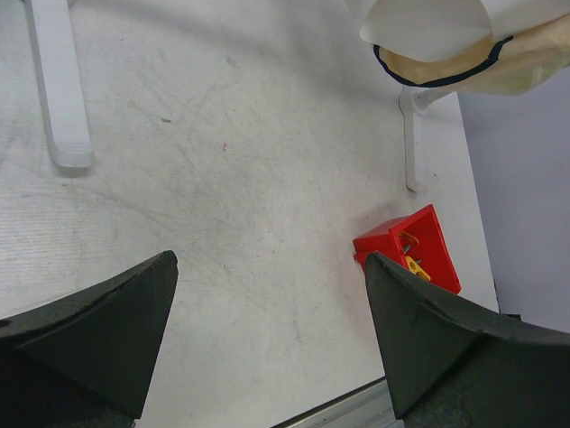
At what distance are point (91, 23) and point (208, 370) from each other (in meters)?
0.370

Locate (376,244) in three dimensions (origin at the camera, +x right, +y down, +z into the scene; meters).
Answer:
(0.126, 0.042, 0.489)

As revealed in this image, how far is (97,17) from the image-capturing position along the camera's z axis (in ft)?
1.174

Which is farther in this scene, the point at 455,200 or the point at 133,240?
the point at 455,200

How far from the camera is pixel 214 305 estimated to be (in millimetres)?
376

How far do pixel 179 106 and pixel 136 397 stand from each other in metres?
0.346

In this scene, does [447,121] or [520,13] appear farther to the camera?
[447,121]

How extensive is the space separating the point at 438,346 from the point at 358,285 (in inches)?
17.62

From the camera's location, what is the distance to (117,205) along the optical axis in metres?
0.336

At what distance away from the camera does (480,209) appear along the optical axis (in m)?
0.871

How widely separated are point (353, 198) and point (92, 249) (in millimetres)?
365

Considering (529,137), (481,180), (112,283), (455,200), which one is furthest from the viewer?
(481,180)

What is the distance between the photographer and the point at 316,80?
0.543 meters

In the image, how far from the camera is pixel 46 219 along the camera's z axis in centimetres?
29.9

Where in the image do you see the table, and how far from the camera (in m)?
(268,268), 0.427 m

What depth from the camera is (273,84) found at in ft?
1.602

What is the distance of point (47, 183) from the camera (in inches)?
11.99

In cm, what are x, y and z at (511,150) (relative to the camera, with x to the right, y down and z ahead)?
(52.7, -14.8, 81.9)
